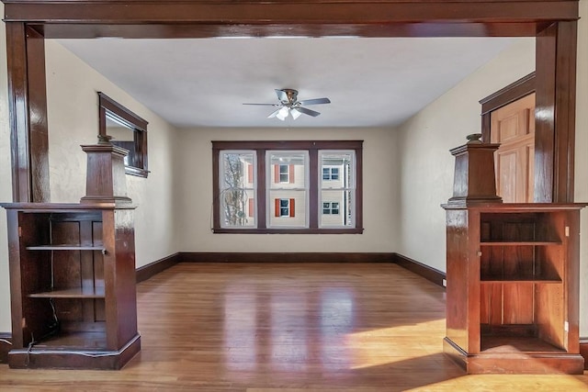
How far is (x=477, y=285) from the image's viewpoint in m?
2.14

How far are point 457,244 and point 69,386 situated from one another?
2.74 metres

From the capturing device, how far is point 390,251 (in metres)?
6.11

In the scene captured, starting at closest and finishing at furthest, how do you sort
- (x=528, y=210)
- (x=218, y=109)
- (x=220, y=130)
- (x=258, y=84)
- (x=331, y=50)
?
1. (x=528, y=210)
2. (x=331, y=50)
3. (x=258, y=84)
4. (x=218, y=109)
5. (x=220, y=130)

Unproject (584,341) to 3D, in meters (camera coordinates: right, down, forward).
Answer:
(2.01, 1.00, 2.20)

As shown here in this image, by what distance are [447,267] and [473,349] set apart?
0.56 meters

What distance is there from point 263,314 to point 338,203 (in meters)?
3.44

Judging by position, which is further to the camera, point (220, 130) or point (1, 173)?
point (220, 130)

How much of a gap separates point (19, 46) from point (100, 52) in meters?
0.90

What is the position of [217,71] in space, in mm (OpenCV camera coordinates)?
(-823, -1341, 3424)

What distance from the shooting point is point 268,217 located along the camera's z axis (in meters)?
6.21

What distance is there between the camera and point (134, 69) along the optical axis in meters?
3.39

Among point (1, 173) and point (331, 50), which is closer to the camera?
point (1, 173)

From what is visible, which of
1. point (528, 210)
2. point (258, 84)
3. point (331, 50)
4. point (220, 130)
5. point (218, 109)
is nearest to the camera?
point (528, 210)

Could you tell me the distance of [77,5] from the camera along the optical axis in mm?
2158

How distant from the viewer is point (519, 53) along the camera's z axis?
2857 millimetres

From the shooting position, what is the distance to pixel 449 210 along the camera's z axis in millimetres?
2381

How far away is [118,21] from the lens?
217 cm

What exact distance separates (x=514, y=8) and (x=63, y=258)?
3.67m

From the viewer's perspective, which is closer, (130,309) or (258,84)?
(130,309)

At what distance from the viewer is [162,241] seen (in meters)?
5.37

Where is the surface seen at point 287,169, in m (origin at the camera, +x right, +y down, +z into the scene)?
(-0.14, -0.54, 6.43)

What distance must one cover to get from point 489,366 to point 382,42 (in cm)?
266
